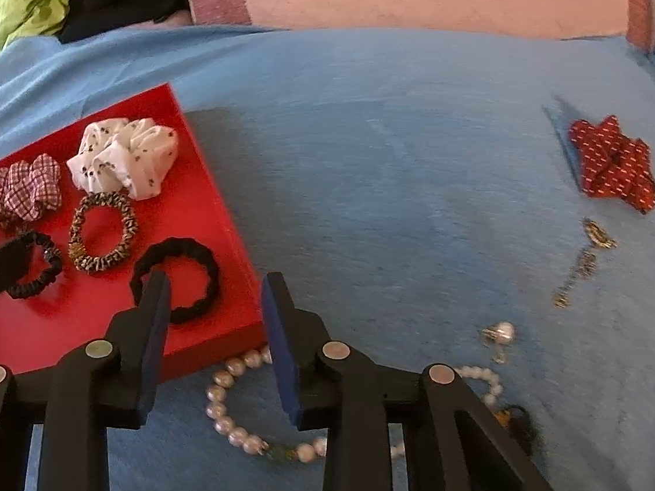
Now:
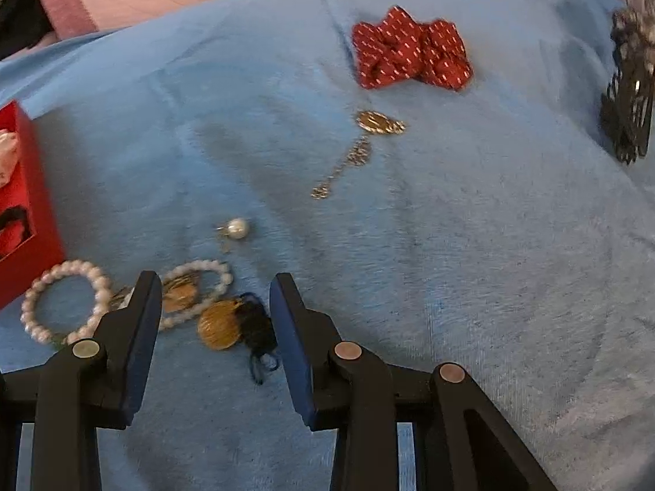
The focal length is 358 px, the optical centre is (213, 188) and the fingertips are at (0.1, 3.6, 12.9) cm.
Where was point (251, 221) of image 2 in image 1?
[517, 327]
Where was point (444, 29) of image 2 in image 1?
[644, 152]
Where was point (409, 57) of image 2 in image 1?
[629, 177]
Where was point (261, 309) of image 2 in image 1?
[529, 426]
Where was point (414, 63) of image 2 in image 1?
[629, 183]
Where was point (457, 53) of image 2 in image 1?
[653, 179]
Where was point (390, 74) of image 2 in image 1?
[612, 189]
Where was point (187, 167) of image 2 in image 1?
[444, 246]
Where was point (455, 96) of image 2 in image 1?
[640, 218]
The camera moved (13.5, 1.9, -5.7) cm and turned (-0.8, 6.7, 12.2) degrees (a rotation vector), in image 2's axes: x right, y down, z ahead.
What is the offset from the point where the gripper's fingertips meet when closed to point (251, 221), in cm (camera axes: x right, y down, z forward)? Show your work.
In image 1: (517, 327)
Lens distortion: too large to triangulate
Estimated depth ≈ 20.6 cm
Right of the camera = (x − centre x) × depth ÷ focal length = (251 − 213) × 20.6 ÷ 358 = 2.2 cm
Down from the camera = (y − centre y) × depth ÷ focal length = (221 − 188) × 20.6 ÷ 358 = 1.9 cm
From the fingertips = (right, down, depth) − fingertips = (2.2, 1.9, 20.6) − (0.1, 3.6, 12.9) = (2.1, -1.7, 7.7) cm
Between the fingers? no
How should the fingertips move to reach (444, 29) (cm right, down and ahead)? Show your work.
In image 1: (644, 152)
Lens distortion: too large to triangulate
Estimated depth ≈ 20.3 cm
Right of the camera ≈ 17.0 cm
Down from the camera ≈ -11.7 cm
From the fingertips = (right, down, depth) − fingertips = (17.0, -11.7, 20.3) − (0.1, 3.6, 12.9) = (16.9, -15.3, 7.4) cm
Between the fingers? no
